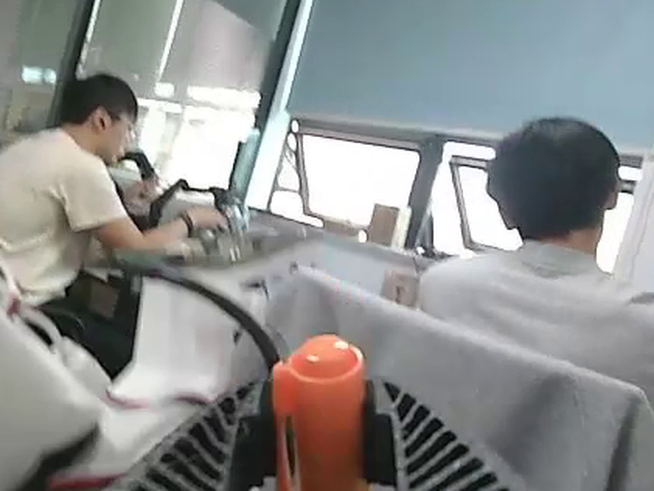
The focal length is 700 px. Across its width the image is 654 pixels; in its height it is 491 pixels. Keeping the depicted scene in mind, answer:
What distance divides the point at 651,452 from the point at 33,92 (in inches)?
111.88

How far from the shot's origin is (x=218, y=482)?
10.2cm

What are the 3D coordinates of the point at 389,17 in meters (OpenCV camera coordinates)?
(0.256, -0.931, 2.921)

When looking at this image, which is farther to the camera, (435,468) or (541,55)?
(541,55)

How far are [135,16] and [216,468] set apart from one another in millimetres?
3318

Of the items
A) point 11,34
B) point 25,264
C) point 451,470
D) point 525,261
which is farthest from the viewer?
point 11,34

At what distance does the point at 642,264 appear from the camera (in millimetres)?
1974

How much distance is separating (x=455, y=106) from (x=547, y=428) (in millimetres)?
2048

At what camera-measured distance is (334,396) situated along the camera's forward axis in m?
0.123

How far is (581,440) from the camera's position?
687mm

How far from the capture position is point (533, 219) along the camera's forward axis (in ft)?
3.263

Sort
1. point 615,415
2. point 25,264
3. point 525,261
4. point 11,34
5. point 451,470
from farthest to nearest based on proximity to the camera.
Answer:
1. point 11,34
2. point 25,264
3. point 525,261
4. point 615,415
5. point 451,470

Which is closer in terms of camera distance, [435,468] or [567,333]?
[435,468]

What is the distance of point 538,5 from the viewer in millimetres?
2432

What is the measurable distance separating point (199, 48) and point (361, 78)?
820mm

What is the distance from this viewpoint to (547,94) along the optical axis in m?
2.346

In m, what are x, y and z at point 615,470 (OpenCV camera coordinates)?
(0.292, 0.227, 0.693)

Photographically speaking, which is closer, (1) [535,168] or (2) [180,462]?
(2) [180,462]

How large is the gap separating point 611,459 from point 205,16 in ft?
9.905

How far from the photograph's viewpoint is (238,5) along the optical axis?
336.5cm

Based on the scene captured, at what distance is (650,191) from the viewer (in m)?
1.993

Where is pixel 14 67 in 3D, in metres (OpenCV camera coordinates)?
(-1.233, -0.702, 2.905)

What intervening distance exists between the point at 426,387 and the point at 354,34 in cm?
250.0
